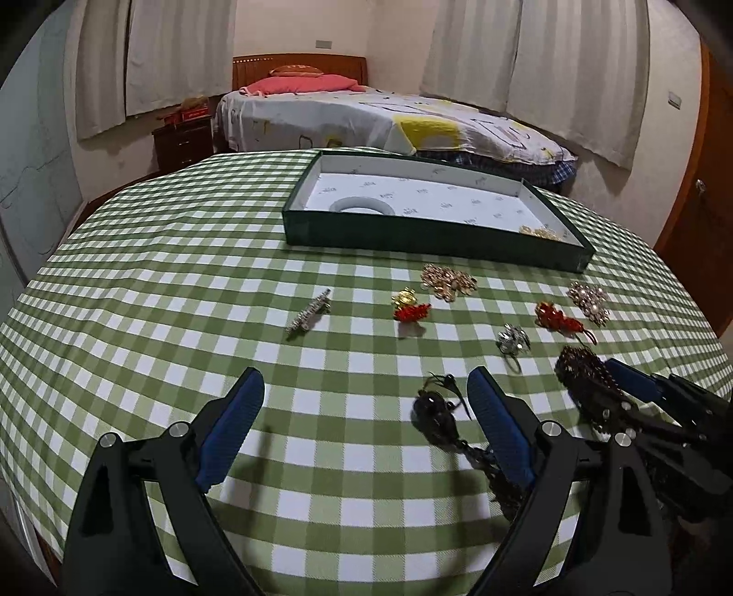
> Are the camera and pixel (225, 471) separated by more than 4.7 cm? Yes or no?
Yes
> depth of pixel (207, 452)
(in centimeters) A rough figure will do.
6 cm
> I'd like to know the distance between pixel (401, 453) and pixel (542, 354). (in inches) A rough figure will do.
5 in
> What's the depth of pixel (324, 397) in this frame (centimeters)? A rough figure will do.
14 cm
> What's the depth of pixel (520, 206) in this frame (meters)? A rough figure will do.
0.37 m
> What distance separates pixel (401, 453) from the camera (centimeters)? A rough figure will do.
12 cm
